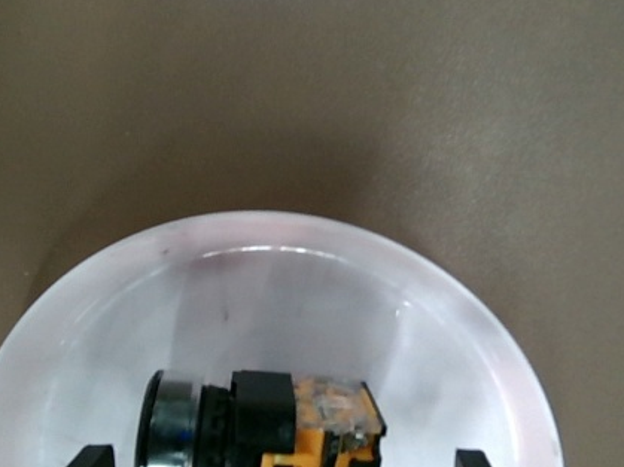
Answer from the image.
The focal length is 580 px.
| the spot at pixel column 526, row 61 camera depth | 7.0 inches |
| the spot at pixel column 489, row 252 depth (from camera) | 7.3 inches |
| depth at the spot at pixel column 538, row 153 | 7.1 inches |
